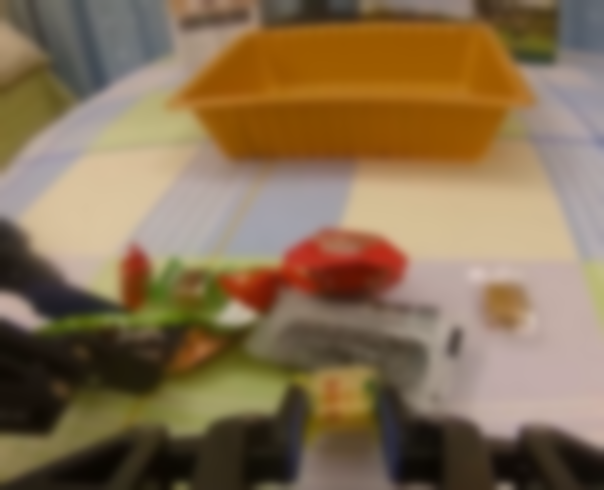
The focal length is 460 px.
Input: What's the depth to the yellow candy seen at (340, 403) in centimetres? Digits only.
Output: 13.7
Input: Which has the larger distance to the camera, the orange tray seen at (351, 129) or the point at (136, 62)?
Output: point at (136, 62)
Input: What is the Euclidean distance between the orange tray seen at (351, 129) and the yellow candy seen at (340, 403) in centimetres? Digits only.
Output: 24.5
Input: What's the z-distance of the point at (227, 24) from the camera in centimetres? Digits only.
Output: 61.9
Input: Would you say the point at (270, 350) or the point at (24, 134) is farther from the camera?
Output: point at (24, 134)
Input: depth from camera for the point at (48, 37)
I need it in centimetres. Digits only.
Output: 128.1
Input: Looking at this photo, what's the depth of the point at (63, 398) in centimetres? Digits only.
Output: 12.8
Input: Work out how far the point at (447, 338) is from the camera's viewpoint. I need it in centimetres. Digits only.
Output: 18.5
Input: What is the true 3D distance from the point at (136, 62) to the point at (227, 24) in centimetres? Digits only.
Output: 75.9
